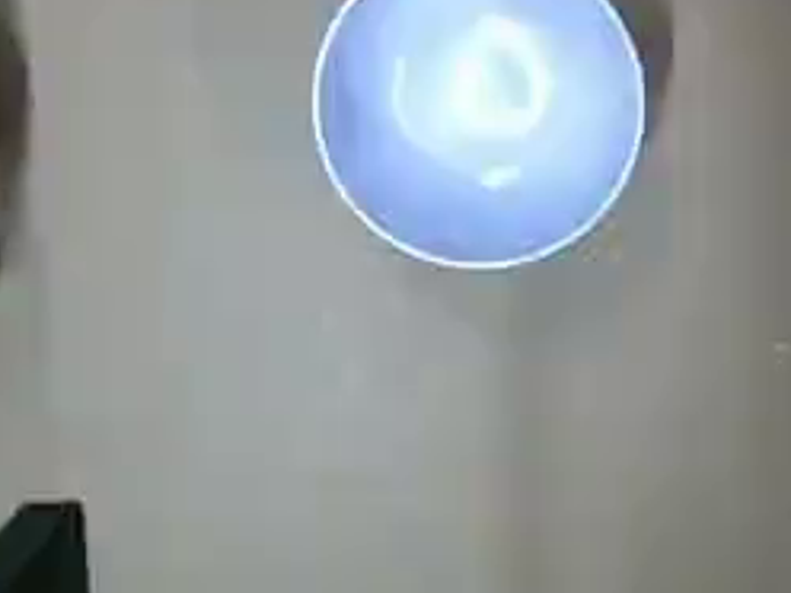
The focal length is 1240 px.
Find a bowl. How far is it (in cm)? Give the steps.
Pixel: (480, 94)
Endpoints: (314, 103), (642, 103)
Apparent size = 642 − 314 = 328 px
Actual size ≈ 13.8 cm
Distance = focal length × actual size / apparent size = 1240 × 13.8 / 328 = 52.2 cm
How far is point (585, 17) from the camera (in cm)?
53.2
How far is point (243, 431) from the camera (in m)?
0.590
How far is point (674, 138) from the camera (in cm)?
55.8
